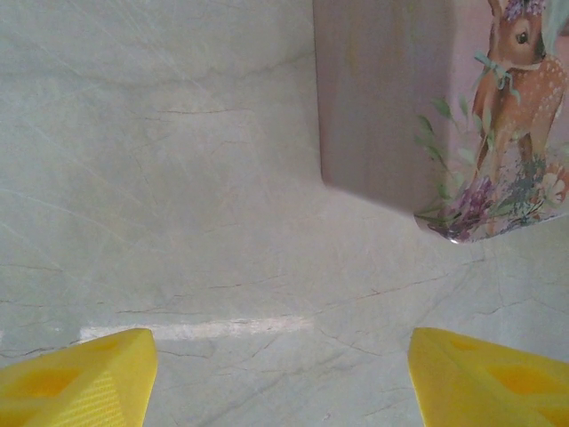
Input: How far must I translate sideways so my jaws align with the floral tin at (382, 99)?
a: left by 0.038 m
b: right by 0.038 m
Output: b
Input: How far ahead along the tool axis is the floral tin at (382, 99) from the TCP?
a: 0.069 m
b: 0.034 m
Output: a
Input: Give the vertical distance between the gripper's pointing direction and the floral tin at (382, 99) in the hand-mounted camera view.
a: down by 0.054 m
b: up by 0.054 m
Output: b
